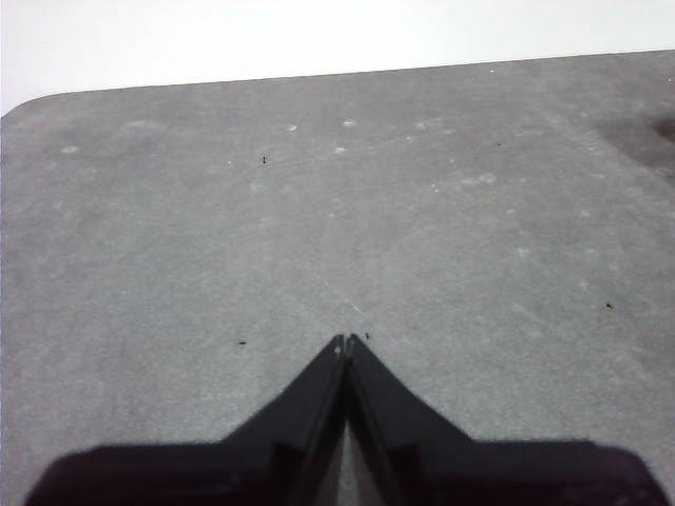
[request] Pixel <5, 354> is how far from the camera, in centimetres? No need to be exact.
[reply] 28 cm
[request] is pixel <334, 462> more distant from the lens than pixel <451, 241>
True or false?
[reply] false
[request] Tell me whether pixel <357, 106> is closer to the camera than pixel <434, 194>. True or false?
[reply] false
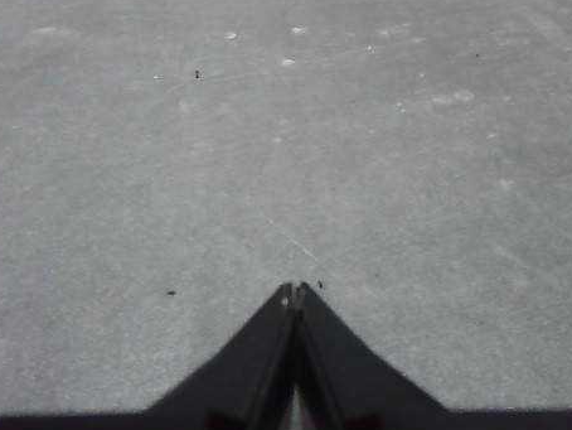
[request] Pixel <1, 352> is how far from the camera, in centimetres? No need to be exact.
[reply] 26 cm
[request] is pixel <518, 179> more distant from the lens than pixel <543, 29>
True or false?
[reply] false
[request] Tell me whether pixel <245, 80> is closer to the camera than pixel <400, 361>. True or false?
[reply] false
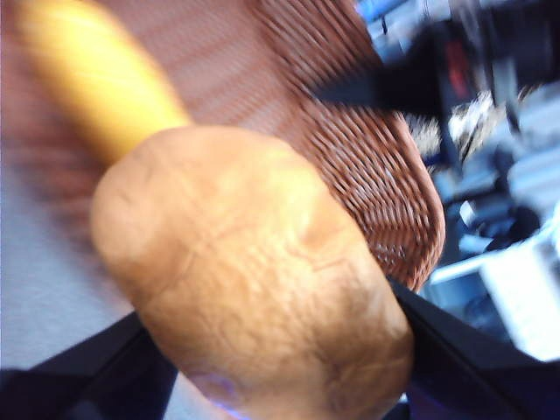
[request] Pixel <270, 177> is how far from the camera, in centimetres? No need to be exact.
[reply] 10 cm
[request] is pixel <434, 308> more distant from the lens than pixel <97, 333>
True or false?
[reply] true
[request] Tell me whether pixel <80, 398> is closer to the camera than pixel <427, 352>. True or false?
[reply] true
